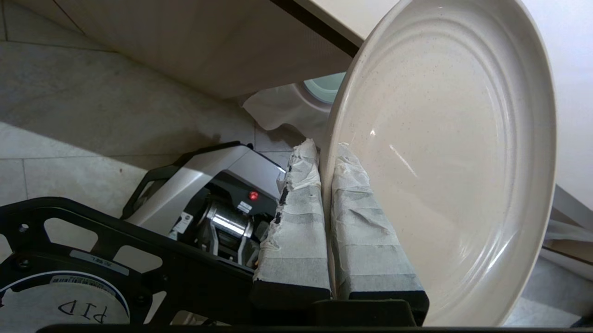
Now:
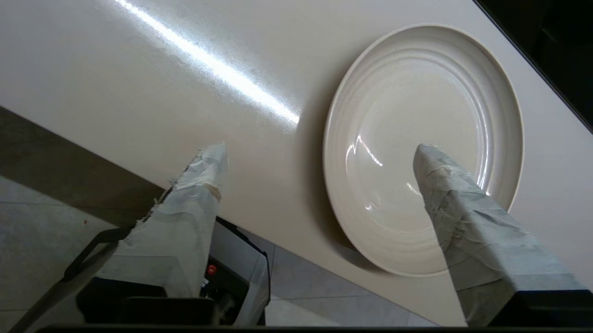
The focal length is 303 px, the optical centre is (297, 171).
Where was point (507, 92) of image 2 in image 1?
out of view
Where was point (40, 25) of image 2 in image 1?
out of view
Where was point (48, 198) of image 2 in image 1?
[81, 150]
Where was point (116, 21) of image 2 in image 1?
out of view
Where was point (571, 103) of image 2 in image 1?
out of view
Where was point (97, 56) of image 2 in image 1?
out of view
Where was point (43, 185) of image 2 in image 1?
[74, 137]
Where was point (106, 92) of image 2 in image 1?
out of view
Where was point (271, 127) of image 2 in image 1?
out of view
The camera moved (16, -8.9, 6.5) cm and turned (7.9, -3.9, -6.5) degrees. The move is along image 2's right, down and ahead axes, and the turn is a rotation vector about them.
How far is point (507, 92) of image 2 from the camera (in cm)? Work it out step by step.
Match in image 1: out of view, so can't triangulate
Depth ≈ 27.3 cm
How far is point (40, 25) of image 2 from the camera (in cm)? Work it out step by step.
Match in image 1: out of view, so can't triangulate
Depth ≈ 16.9 cm
